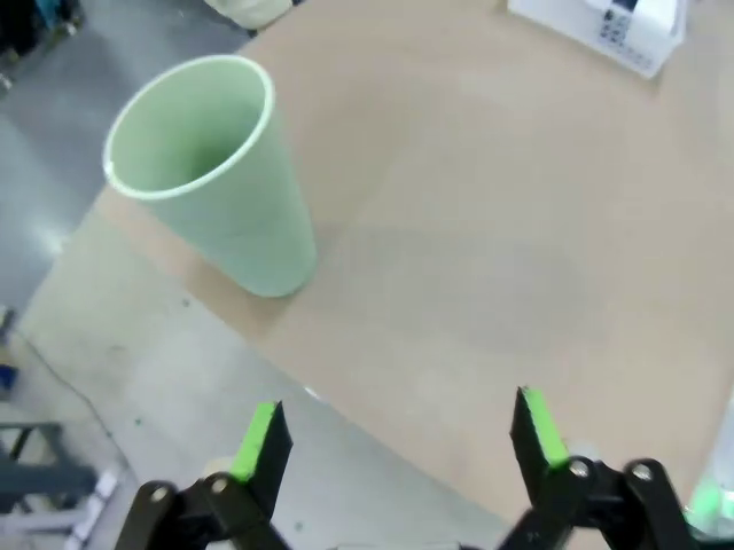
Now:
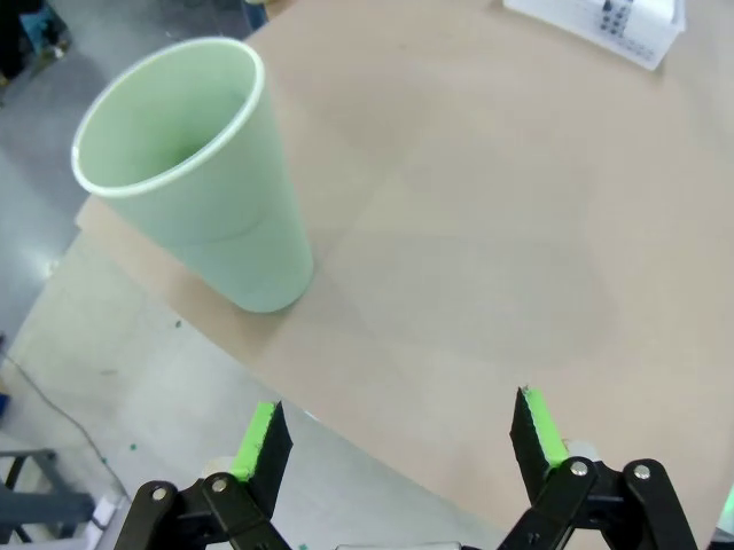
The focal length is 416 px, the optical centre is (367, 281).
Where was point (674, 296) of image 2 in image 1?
[652, 298]
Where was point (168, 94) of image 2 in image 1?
[188, 103]
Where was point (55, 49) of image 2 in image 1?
[68, 26]
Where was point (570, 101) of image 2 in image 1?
[566, 107]
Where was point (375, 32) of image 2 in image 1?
[383, 34]
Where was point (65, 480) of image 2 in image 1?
[70, 453]
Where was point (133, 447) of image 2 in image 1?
[138, 422]
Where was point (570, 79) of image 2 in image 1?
[568, 86]
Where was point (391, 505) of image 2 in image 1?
[386, 486]
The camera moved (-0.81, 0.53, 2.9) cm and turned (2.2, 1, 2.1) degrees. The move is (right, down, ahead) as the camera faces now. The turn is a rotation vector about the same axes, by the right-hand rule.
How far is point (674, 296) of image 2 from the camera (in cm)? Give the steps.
Match in image 1: (652, 298)
Lens distortion: too large to triangulate
Depth ~ 25.6 cm
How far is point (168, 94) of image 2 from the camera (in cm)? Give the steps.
Match in image 1: (188, 103)
Lens distortion: too large to triangulate
Depth ~ 17.3 cm
